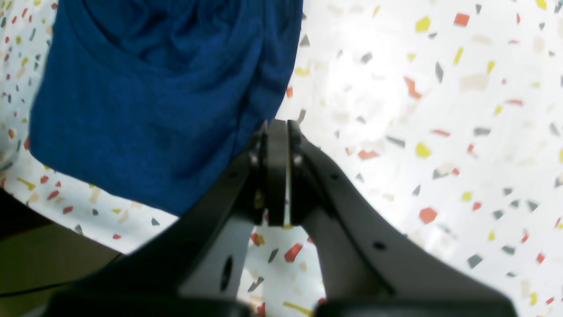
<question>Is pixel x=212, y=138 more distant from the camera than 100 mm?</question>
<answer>yes</answer>
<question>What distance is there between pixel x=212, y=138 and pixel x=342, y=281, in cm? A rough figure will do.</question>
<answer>15 cm</answer>
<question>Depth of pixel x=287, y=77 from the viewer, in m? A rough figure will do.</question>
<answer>0.19 m</answer>
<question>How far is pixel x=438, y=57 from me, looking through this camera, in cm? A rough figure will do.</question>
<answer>17 cm</answer>
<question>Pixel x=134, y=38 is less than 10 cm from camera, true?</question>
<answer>no</answer>
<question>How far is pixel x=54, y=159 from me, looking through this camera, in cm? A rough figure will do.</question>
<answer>23 cm</answer>
